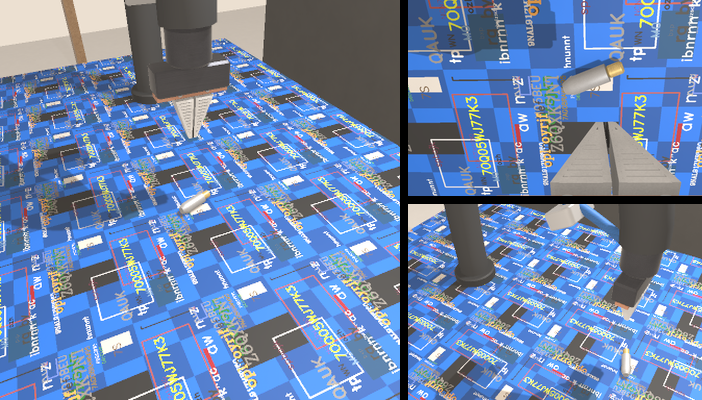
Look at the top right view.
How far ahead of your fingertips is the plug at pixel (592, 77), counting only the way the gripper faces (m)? 0.088 metres.
